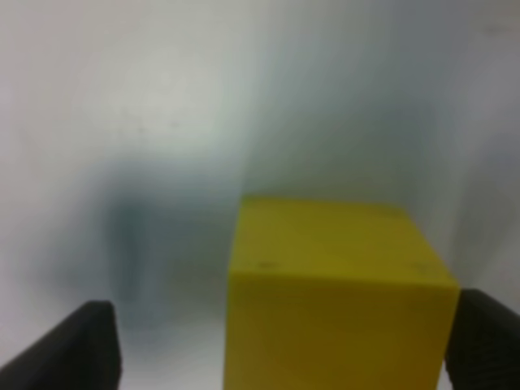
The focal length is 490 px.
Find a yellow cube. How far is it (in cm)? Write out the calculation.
Pixel: (337, 292)
Endpoints: (228, 292), (457, 300)
Size in the image = √((457 - 228)² + (300 - 292)²) = 229 px
Physical size ≈ 4.5 cm
Depth = focal length · physical size / size in the image = 490 · 4.5 / 229 = 9.6 cm
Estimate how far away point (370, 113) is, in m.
0.117
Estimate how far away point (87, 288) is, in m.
0.134
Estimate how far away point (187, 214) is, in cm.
12.7
